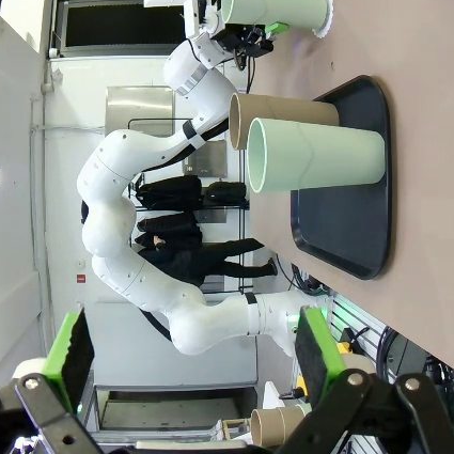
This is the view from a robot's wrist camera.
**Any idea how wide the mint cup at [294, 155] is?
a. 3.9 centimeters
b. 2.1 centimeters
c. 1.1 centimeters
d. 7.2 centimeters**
d

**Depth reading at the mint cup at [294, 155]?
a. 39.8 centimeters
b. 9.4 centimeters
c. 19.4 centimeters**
a

